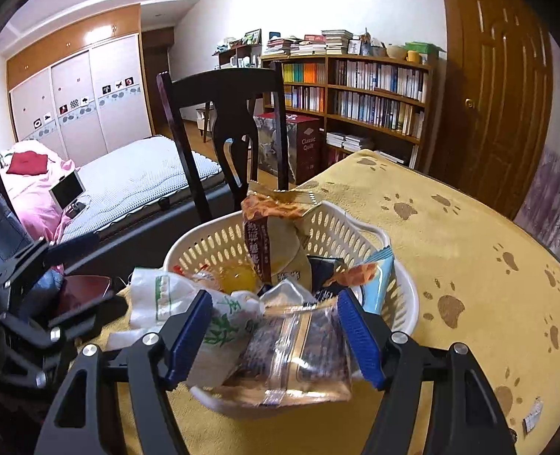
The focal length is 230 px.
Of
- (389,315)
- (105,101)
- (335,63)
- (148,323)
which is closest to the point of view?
(148,323)

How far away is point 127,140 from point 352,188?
389.3 centimetres

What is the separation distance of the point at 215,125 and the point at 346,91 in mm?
1363

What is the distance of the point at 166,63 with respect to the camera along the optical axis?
12.634 ft

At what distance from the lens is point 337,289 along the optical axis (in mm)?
166

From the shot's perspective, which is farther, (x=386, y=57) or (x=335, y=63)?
(x=335, y=63)

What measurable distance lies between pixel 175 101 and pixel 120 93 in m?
3.450

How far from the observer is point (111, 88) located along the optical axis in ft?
7.520

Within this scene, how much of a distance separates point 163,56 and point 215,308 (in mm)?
6067

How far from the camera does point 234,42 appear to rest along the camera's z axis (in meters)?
2.089

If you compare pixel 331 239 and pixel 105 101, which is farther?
pixel 105 101

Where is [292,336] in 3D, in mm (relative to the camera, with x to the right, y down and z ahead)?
(7, 56, 109)

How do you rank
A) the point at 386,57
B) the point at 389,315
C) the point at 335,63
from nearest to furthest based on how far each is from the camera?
the point at 389,315 → the point at 386,57 → the point at 335,63

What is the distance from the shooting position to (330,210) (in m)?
0.211

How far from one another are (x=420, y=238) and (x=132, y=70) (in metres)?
4.110

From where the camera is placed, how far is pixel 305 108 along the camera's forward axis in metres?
1.875

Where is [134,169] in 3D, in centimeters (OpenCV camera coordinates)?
(-106.5, -43.5, 139.2)

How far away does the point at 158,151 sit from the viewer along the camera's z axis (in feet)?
5.478

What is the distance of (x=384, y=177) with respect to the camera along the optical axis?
1.259 feet

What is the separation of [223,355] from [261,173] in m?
2.134

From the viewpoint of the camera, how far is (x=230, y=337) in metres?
0.110

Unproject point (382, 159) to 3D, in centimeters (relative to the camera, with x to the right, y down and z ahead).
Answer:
(22.4, -14.9, 44.9)
